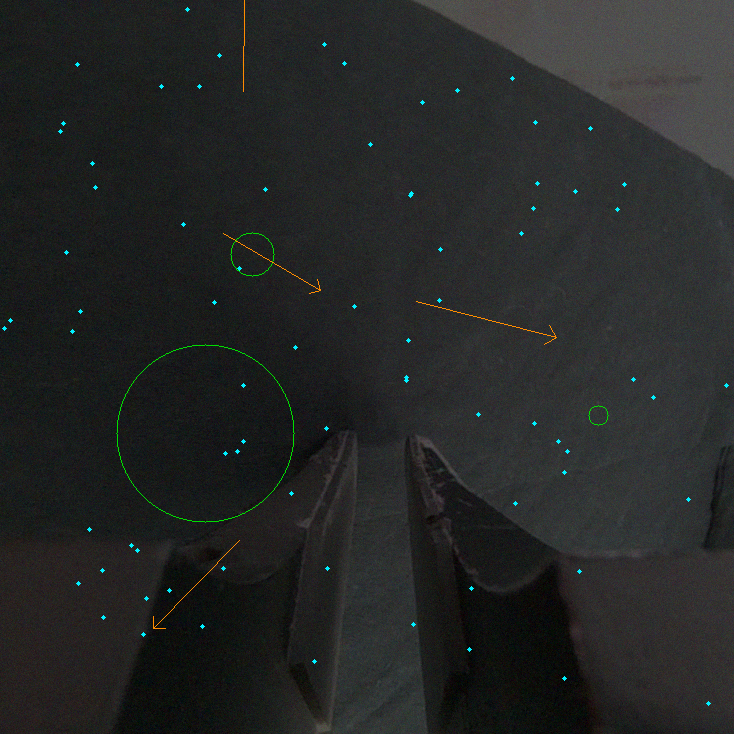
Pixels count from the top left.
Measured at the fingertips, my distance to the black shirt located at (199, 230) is 6.8 centimetres.
